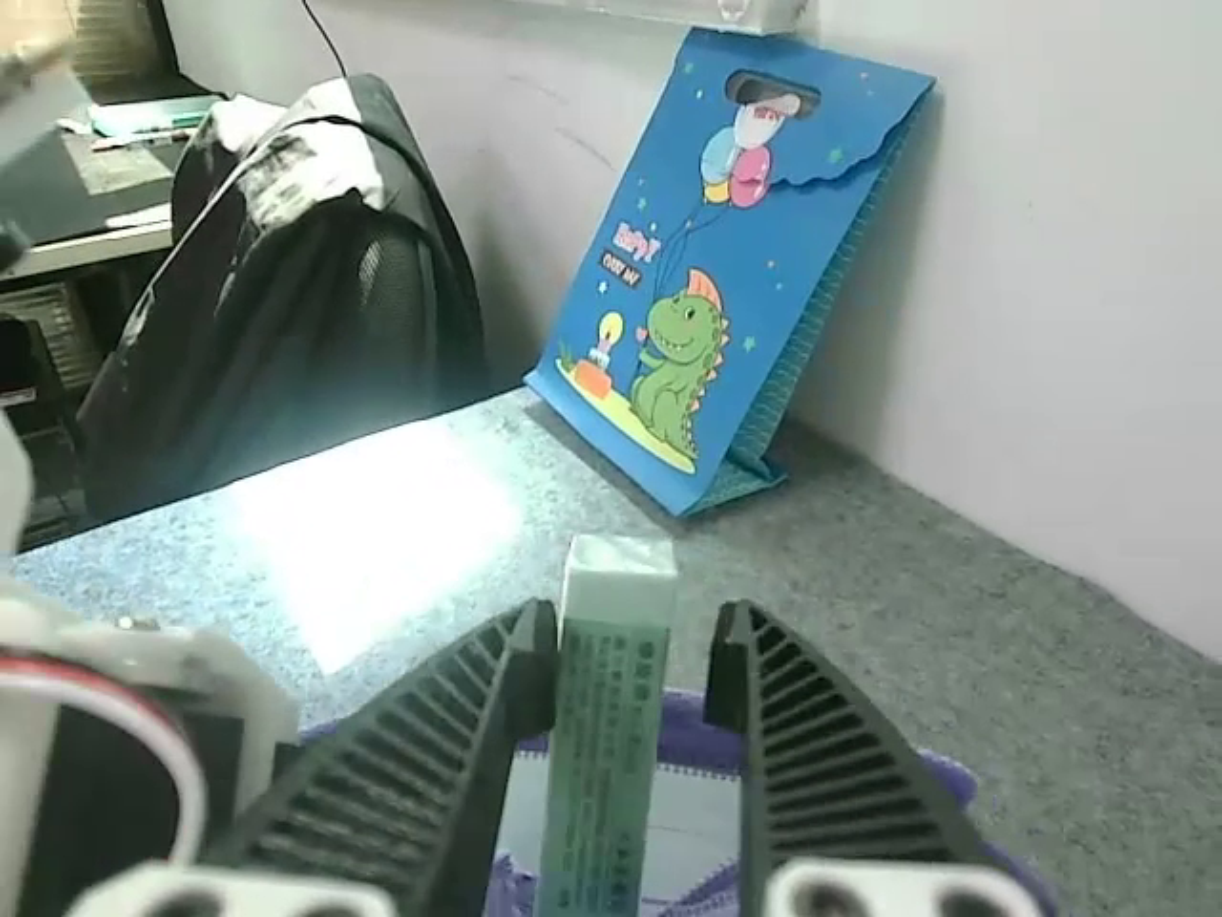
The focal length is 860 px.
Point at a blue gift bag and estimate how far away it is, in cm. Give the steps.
Location: (736, 249)
Opposite edges: (633, 481), (802, 40)
Apparent size = √((802 − 633)² + (481 − 40)²) = 472 px
Physical size ≈ 27.6 cm
Distance from the camera = focal length × physical size / apparent size = 860 × 27.6 / 472 = 50.3 cm
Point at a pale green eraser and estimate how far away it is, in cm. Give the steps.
Location: (606, 746)
Opposite edges: (554, 724), (659, 733)
Apparent size = √((659 − 554)² + (733 − 724)²) = 105 px
Physical size ≈ 1.6 cm
Distance from the camera = focal length × physical size / apparent size = 860 × 1.6 / 105 = 13.1 cm
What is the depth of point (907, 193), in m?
0.481
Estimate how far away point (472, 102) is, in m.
0.854
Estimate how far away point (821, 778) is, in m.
0.089
